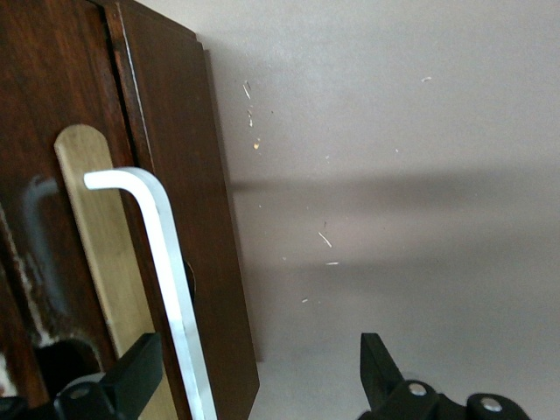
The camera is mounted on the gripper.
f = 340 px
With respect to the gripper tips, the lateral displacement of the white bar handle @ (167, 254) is 1.6 inches left.
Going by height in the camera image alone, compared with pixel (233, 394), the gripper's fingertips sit higher.
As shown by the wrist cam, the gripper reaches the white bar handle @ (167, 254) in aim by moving up.
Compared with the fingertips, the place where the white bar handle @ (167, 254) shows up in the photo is higher.
